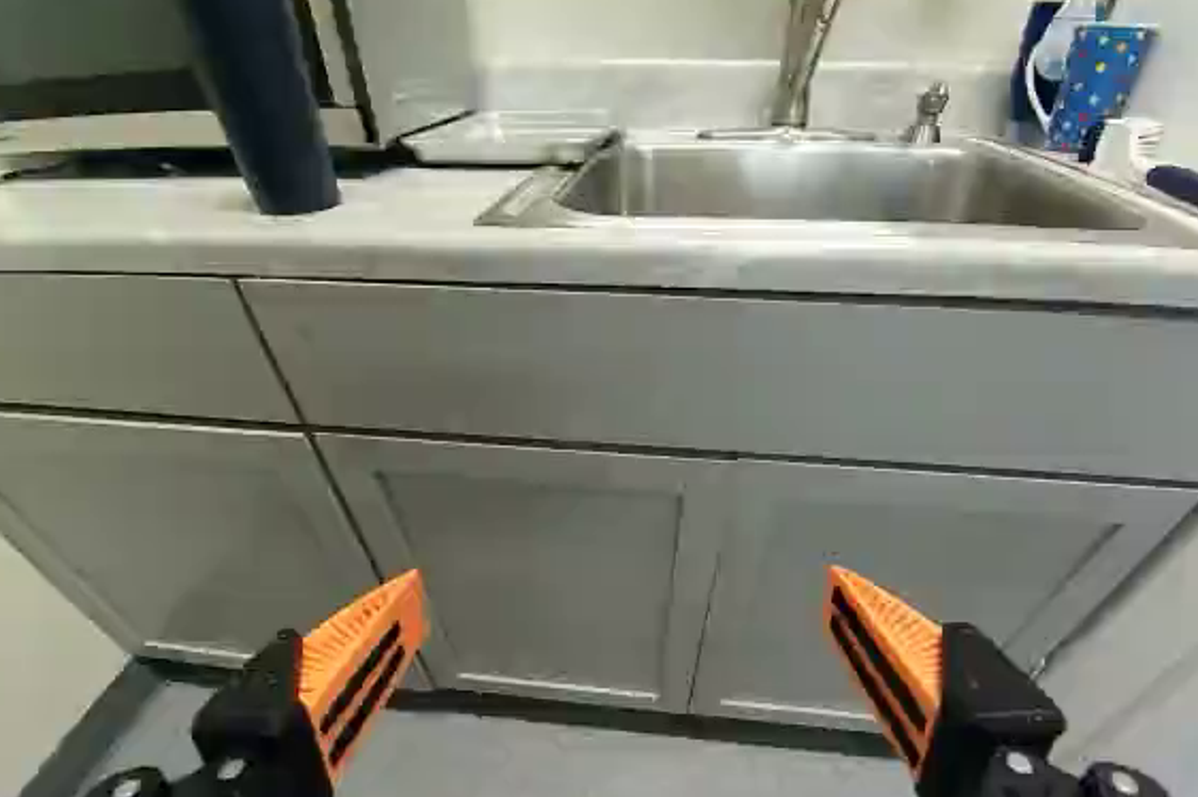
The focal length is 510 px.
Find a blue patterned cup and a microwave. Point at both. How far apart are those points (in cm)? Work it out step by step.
Blue patterned cup: at (1105, 60), depth ≈ 59.0 cm
Microwave: at (58, 35), depth ≈ 48.4 cm
Gap across the image ≈ 116.6 cm
Depth gap = 59.0 - 48.4 = 10.6 cm
Straight-line distance = √(gap across the image² + depth gap²) = √(116.6² + 10.6²) = 117.1 cm
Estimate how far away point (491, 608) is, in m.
0.719
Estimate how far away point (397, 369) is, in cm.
46.7
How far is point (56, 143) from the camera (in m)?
0.555
